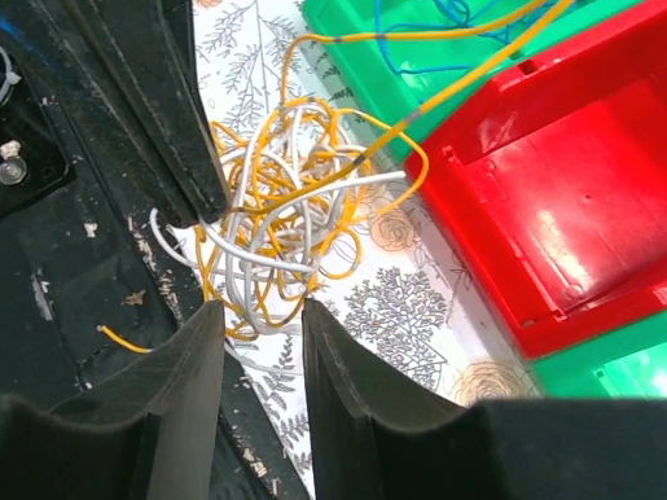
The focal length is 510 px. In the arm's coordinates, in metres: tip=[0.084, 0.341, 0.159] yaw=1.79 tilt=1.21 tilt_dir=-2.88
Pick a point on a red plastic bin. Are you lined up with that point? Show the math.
Red plastic bin: at (553, 188)
Spot straight below the gripper: (296, 364)
Gap right in the image ≈ 0.150 m
Gap up in the image ≈ 0.097 m
Image right, in the arm's axes = (cos(yaw), sin(yaw)) = (cos(1.79), sin(1.79)) = (-0.217, 0.976)
Image up, in the arm's axes = (-sin(yaw), cos(yaw)) = (-0.976, -0.217)
Move = gap right · image right + gap up · image up = 0.150 · (-0.217, 0.976) + 0.097 · (-0.976, -0.217) = (-0.127, 0.125) m
Goal = tip + move = (0.084, 0.341) + (-0.127, 0.125) = (-0.043, 0.466) m
Length of the move = √((-0.127)² + 0.125²) = 0.178 m
Lined up (within 0.02 m)? 0.178 ≥ 0.02, so no
